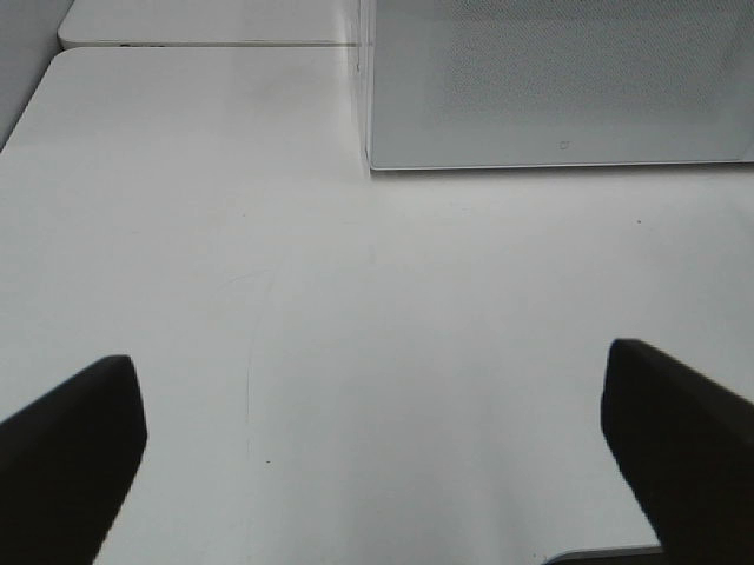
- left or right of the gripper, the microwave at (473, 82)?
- Right.
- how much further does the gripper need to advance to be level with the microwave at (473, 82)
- About 15.6 inches.
